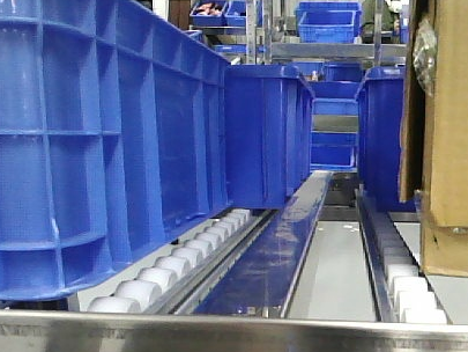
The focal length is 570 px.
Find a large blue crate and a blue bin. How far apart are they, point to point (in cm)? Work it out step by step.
Large blue crate: pixel (268, 102), depth ≈ 68.7 cm
Blue bin: pixel (381, 88), depth ≈ 69.3 cm
Difference in the image plane ≈ 13.7 cm
Depth difference = 69.3 - 68.7 = 0.6 cm
Straight-line distance = √(difference in the image plane² + depth difference²) = √(13.7² + 0.6²) = 13.7 cm
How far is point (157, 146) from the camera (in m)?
0.404
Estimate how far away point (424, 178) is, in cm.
38.4
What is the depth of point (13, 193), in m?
0.273
